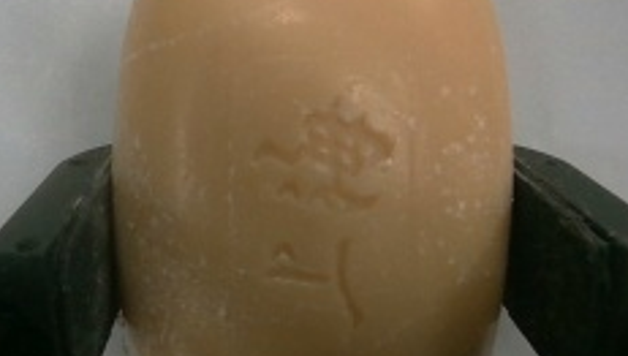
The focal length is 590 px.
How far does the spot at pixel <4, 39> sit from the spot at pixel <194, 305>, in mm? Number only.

57

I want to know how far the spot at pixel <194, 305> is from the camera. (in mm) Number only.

76

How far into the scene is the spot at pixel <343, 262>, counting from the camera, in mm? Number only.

74

